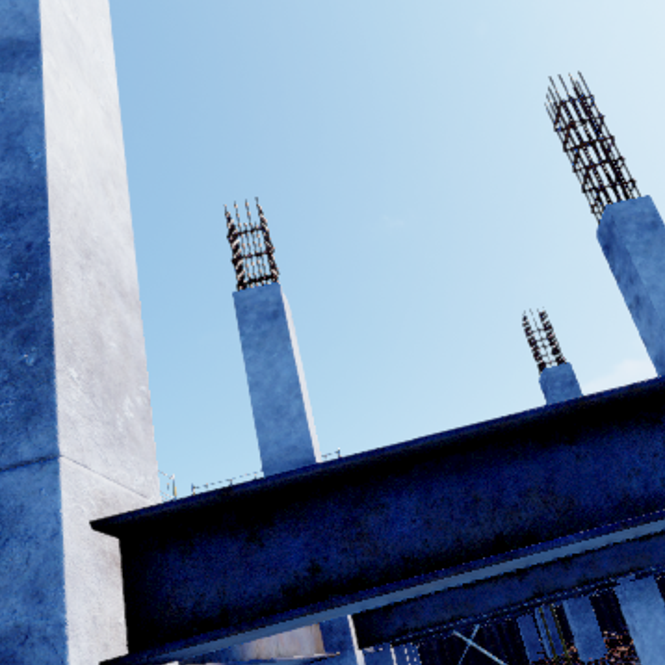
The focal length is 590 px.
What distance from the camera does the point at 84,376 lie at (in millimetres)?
1874

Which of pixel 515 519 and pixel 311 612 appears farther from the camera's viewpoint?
pixel 515 519

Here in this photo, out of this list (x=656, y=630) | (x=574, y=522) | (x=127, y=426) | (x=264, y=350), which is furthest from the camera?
(x=656, y=630)

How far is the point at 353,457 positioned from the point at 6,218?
4.21 feet

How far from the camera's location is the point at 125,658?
1.44 m

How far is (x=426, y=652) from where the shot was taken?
2652 centimetres

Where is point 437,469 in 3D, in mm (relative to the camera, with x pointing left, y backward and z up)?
(-315, -1683, -410)

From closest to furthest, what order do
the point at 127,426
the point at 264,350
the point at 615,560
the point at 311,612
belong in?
1. the point at 311,612
2. the point at 127,426
3. the point at 615,560
4. the point at 264,350

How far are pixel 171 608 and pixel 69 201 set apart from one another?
1.36 m

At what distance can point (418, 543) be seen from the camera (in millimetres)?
1588

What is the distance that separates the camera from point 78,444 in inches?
67.3

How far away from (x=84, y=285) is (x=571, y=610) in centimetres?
1553

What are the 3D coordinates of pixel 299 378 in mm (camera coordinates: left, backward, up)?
(342, -7320, -611)

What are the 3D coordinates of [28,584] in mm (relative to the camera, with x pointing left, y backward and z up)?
(702, -1441, -605)

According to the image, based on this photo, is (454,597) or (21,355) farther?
(454,597)

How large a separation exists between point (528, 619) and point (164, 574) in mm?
25162

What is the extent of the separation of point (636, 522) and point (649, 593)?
10.4 metres

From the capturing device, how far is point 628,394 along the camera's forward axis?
1.57 meters

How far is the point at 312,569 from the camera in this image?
1604mm

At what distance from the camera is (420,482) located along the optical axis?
167cm

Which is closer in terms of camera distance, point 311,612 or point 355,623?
point 311,612

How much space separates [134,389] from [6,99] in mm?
1018

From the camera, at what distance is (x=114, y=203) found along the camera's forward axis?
2612 mm
